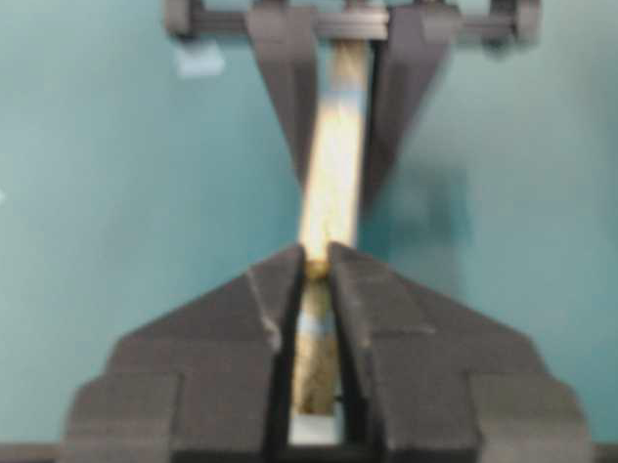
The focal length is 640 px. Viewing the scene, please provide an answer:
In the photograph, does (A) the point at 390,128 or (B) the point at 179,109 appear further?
(B) the point at 179,109

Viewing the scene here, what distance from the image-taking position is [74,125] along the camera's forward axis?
29.8 cm

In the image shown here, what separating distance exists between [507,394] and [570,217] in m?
0.167

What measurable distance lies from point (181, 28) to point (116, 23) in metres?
0.193

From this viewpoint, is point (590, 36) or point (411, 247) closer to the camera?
point (411, 247)

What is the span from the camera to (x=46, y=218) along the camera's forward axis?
261 millimetres

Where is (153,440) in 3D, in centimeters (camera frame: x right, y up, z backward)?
(-1.6, -2.2, -6.7)

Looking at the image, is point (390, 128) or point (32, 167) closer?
point (390, 128)

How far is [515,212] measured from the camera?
22.7 cm

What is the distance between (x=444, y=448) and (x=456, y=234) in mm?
161

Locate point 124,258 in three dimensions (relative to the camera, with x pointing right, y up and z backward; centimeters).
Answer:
(-6.8, -1.0, -23.5)

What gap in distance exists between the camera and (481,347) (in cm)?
8.4

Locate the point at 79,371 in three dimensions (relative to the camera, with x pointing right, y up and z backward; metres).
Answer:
(-0.074, -0.045, -0.204)

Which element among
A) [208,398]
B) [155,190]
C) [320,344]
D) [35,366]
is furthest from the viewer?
[155,190]

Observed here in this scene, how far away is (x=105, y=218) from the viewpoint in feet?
0.828

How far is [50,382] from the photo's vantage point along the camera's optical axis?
203 mm

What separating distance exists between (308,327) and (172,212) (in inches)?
4.29

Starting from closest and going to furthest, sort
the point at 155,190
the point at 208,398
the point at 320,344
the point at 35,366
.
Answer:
the point at 208,398 < the point at 320,344 < the point at 35,366 < the point at 155,190

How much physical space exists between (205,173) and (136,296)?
63 millimetres

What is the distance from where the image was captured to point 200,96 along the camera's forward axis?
0.301 metres

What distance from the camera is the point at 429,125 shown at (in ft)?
0.864

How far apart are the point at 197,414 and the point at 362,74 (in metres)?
0.127

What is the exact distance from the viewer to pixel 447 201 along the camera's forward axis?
23.2 centimetres
